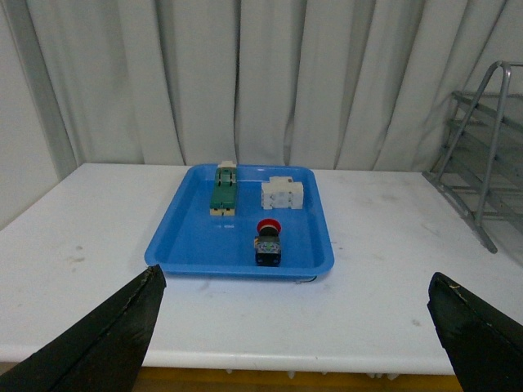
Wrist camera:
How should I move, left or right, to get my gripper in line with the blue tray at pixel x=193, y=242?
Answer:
left
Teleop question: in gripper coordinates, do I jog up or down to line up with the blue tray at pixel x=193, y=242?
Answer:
down
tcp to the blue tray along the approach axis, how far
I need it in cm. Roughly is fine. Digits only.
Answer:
34
